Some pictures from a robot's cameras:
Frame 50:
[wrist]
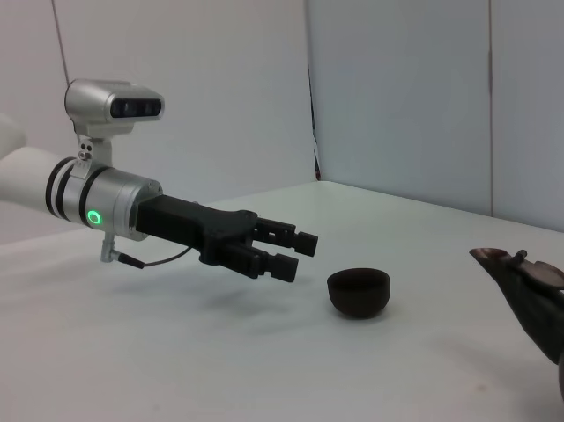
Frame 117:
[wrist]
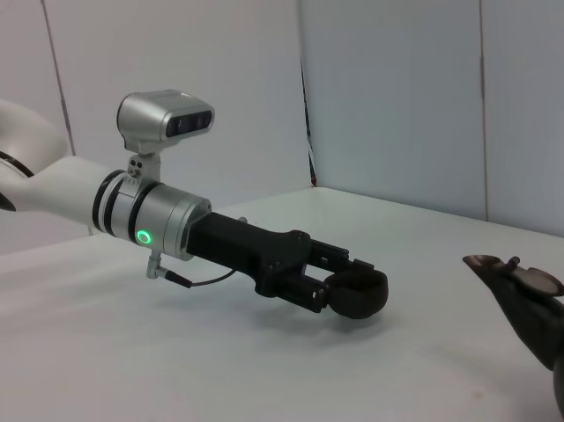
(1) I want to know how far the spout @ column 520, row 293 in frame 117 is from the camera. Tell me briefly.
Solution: Somewhere near 29.4 centimeters.
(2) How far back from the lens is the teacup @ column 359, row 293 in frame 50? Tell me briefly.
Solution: 42.0 centimeters, roughly.
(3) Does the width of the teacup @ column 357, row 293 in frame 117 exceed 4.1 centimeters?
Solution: yes
